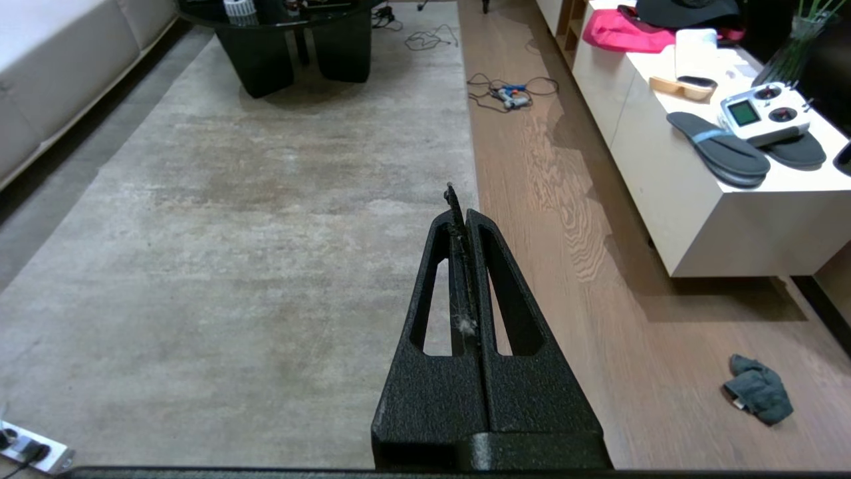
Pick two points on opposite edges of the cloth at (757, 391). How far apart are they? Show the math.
Actual span: about 11.3 cm
Opposite edges: (745, 411), (771, 369)
Span in the image = sqrt((771 - 745)^2 + (411 - 369)^2) = 49 px
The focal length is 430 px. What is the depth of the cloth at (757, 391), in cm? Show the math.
Depth = focal length * actual span / span in the image = 430 * 11.3 / 49 = 99.2 cm
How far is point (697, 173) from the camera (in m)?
0.99
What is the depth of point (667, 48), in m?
1.31
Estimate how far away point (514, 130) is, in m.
1.77
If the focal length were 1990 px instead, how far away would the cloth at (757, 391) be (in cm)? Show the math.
Depth = focal length * actual span / span in the image = 1990 * 11.3 / 49 = 458.9 cm
